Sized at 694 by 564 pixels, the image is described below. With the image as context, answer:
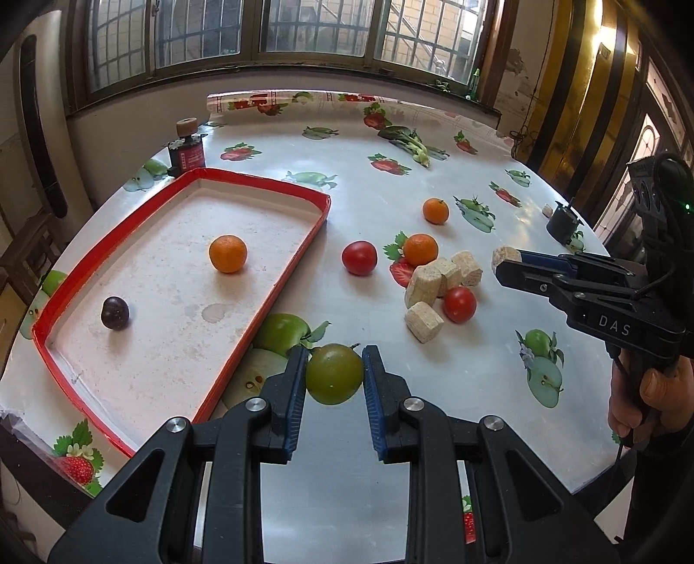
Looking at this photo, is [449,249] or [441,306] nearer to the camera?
[441,306]

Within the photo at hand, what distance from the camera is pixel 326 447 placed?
0.496 ft

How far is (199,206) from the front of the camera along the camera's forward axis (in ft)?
0.97

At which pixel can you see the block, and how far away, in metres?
(503, 256), 0.168 metres

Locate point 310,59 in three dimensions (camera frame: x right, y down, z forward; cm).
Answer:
(-12.0, -118.1, 102.6)

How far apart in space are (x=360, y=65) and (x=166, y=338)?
1.50 metres

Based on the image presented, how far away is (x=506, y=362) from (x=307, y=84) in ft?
4.59

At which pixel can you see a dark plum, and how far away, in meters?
[115,313], 0.165 meters

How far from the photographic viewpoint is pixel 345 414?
6.61 inches

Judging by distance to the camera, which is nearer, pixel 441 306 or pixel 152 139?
pixel 441 306

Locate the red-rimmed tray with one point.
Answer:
[256, 313]

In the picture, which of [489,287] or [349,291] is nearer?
[349,291]

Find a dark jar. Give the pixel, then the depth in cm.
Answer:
(188, 152), 32.5 cm

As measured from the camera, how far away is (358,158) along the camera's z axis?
44.0cm

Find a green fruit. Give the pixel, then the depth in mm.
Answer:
(334, 374), 105 mm

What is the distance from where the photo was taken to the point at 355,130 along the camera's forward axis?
22.04 inches

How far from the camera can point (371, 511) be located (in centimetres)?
12.3

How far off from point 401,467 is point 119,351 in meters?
0.23

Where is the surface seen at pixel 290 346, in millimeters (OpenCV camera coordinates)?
(-33, 47, 197)

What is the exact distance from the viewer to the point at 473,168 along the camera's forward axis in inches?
20.45

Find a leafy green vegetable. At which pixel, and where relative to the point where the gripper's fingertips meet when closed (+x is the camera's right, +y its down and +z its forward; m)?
[412,141], offset (0.168, -0.339, 0.362)

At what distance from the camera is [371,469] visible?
5.63 inches

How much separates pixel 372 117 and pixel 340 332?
23.69 inches
